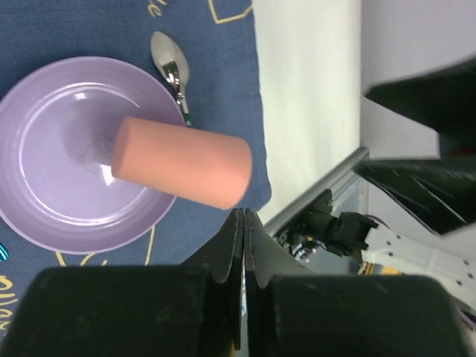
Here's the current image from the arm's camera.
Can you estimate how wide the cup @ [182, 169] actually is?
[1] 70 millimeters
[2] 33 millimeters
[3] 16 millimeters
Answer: 1
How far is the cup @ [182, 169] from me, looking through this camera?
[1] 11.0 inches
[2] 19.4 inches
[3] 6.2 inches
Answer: 1
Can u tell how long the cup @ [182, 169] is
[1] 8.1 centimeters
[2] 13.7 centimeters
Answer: 2
